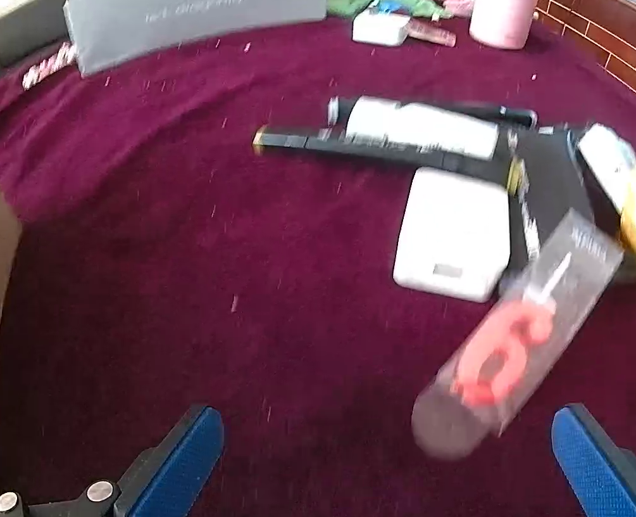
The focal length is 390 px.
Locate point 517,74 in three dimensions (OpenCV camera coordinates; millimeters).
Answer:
(177, -179, 300)

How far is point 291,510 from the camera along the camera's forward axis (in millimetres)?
103

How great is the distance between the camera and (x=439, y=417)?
0.382 ft

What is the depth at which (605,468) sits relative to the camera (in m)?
0.061

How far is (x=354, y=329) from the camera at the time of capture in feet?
0.472

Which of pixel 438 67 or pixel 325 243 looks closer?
pixel 325 243

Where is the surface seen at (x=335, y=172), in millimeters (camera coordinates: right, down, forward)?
(9, -46, 203)

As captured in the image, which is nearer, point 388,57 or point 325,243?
point 325,243

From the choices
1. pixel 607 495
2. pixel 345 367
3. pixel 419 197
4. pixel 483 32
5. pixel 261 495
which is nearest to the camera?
pixel 607 495

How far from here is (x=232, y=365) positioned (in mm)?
137

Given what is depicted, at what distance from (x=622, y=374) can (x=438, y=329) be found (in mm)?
86

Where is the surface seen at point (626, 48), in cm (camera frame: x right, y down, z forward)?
(70.1, -54.3, 60.9)

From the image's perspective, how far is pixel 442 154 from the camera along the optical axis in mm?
171

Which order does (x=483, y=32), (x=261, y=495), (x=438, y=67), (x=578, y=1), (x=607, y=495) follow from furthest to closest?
(x=578, y=1) > (x=483, y=32) > (x=438, y=67) > (x=261, y=495) > (x=607, y=495)

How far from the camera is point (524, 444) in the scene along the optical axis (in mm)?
110

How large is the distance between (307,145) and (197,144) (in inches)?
3.06

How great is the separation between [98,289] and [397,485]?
153mm

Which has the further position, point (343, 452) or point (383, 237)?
point (383, 237)

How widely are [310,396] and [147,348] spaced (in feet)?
0.227

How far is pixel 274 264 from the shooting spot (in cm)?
16.6

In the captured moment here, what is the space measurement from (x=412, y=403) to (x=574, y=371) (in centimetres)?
7.0

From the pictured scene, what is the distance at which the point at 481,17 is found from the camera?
0.333 meters

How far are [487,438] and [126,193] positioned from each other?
0.216 metres
